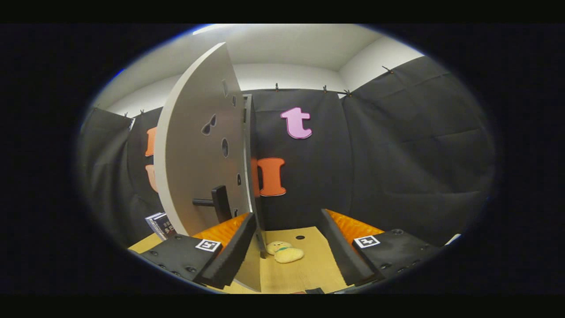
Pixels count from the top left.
Now determine: the point at (228, 250) or the point at (266, 182), which is farther from the camera?
the point at (266, 182)
Give me the range from the camera to the point at (338, 147).
about 92.9 cm
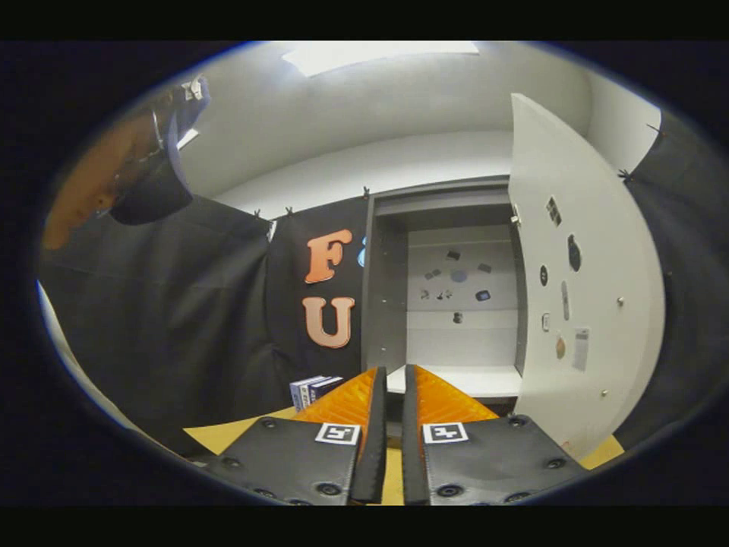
Now determine: the point at (235, 351) or the point at (446, 211), which is farther from the camera?
the point at (235, 351)
Give me the range from the camera to the point at (476, 340).
about 75.1 cm
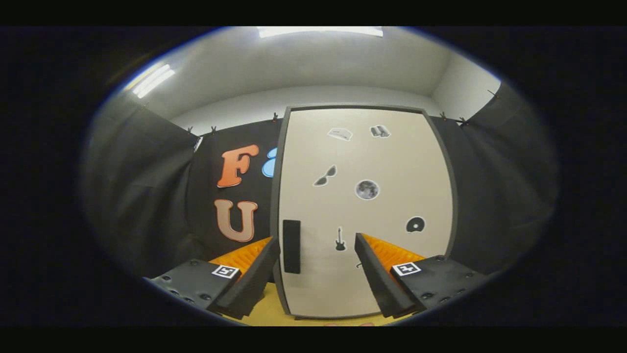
Now determine: the point at (451, 143) or the point at (223, 167), which is farther from the camera?
the point at (223, 167)
Give me the range from the camera to the point at (332, 154).
about 33.5 cm
